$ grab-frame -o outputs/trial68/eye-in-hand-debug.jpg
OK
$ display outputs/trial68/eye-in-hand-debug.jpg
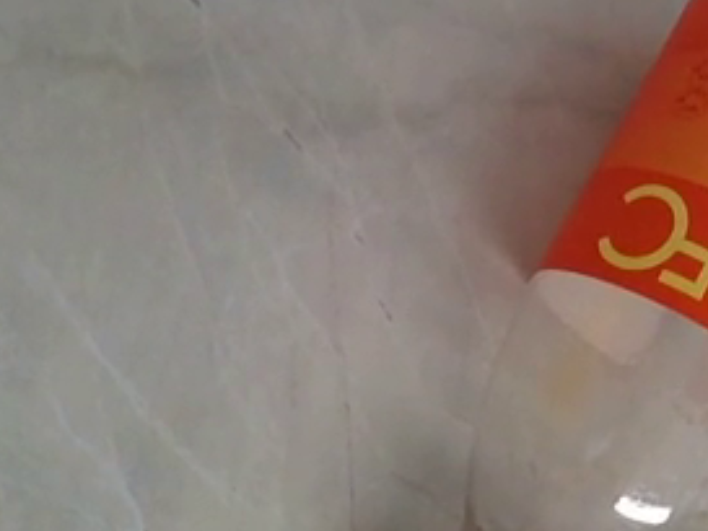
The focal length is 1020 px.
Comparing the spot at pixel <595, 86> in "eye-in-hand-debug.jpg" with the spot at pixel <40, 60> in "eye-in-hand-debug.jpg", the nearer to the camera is the spot at pixel <40, 60> in "eye-in-hand-debug.jpg".
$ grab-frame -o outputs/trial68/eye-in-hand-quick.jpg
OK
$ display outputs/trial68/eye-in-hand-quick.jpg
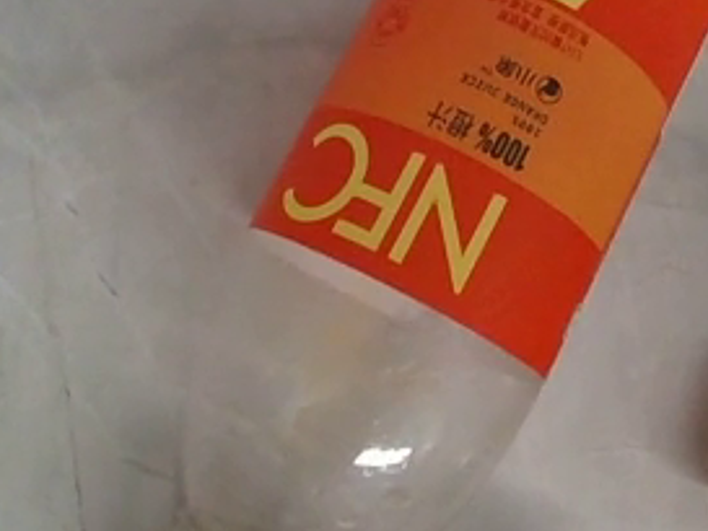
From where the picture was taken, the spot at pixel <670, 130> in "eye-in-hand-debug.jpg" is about 18 centimetres away.
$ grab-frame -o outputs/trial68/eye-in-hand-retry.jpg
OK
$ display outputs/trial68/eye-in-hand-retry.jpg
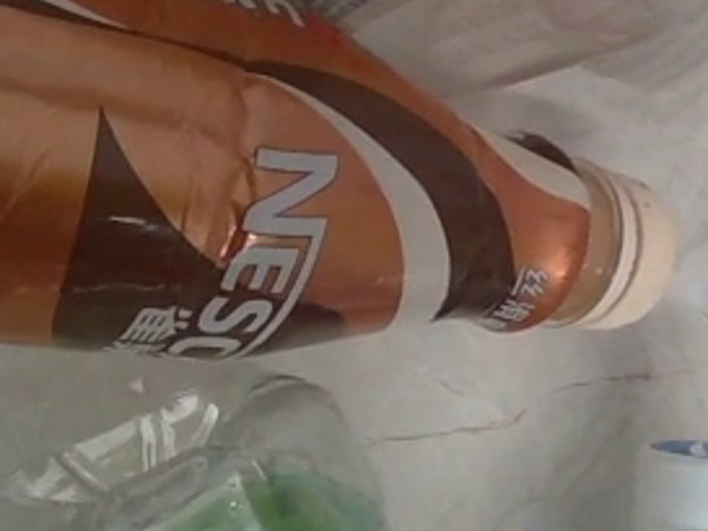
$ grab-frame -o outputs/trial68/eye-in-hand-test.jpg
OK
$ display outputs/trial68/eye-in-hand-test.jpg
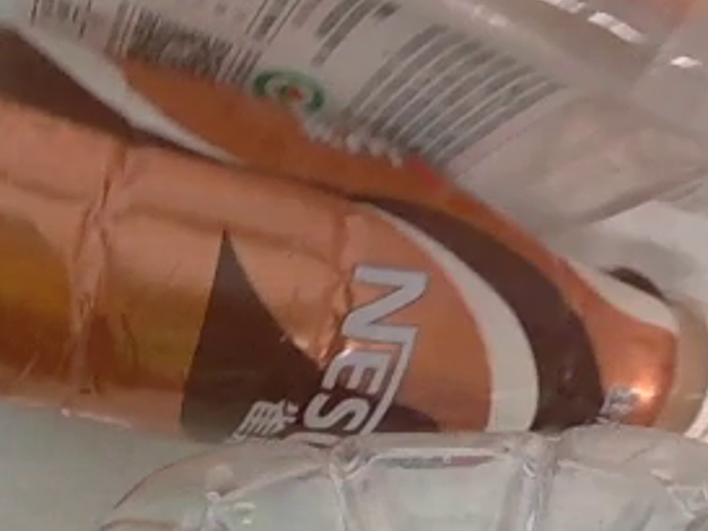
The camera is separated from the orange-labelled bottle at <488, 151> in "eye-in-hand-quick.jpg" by 15 centimetres.
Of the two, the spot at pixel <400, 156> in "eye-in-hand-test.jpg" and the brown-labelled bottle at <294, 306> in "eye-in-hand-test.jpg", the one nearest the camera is the brown-labelled bottle at <294, 306> in "eye-in-hand-test.jpg".
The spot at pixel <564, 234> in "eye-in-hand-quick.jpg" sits 16 centimetres from the camera.
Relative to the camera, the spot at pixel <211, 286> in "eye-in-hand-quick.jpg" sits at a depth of 20 centimetres.
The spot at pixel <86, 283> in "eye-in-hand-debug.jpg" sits 19 centimetres from the camera.
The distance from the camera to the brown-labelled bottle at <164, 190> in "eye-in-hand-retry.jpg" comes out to 12 centimetres.
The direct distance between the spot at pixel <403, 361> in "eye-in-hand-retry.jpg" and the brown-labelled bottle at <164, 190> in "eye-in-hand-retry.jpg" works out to 9 centimetres.
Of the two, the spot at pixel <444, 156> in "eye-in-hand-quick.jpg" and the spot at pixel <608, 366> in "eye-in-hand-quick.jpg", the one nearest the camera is the spot at pixel <444, 156> in "eye-in-hand-quick.jpg".
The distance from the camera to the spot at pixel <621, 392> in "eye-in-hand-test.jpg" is 18 centimetres.
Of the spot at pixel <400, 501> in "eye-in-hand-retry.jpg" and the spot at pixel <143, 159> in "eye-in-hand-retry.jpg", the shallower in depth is the spot at pixel <143, 159> in "eye-in-hand-retry.jpg".
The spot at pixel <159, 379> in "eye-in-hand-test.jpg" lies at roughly 15 centimetres from the camera.
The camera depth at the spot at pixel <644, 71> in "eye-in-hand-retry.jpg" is 17 centimetres.
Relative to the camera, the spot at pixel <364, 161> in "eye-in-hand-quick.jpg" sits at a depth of 16 centimetres.
